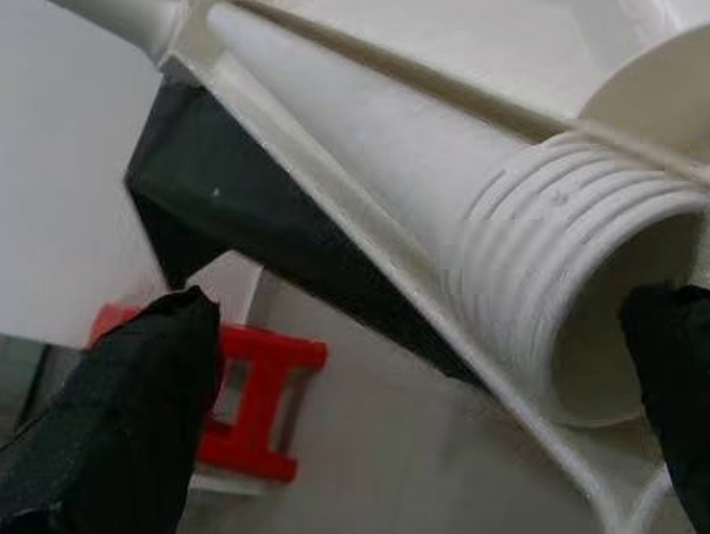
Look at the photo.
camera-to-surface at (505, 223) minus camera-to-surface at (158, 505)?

2.4cm.

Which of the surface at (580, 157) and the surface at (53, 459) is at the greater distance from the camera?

The surface at (580, 157).

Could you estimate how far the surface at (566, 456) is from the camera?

10.8cm.

